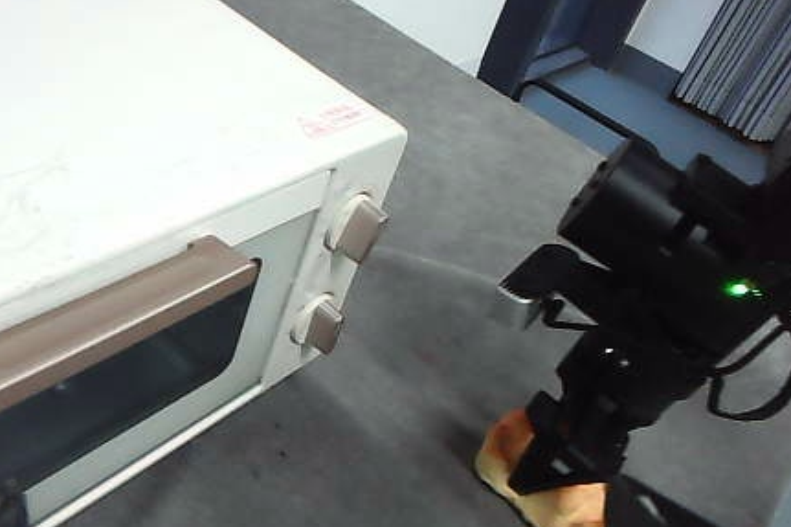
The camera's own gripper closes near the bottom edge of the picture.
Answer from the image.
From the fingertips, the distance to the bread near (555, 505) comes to 16.6 inches.
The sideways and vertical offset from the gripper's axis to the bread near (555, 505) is 5.6 inches right and 8.8 inches down.
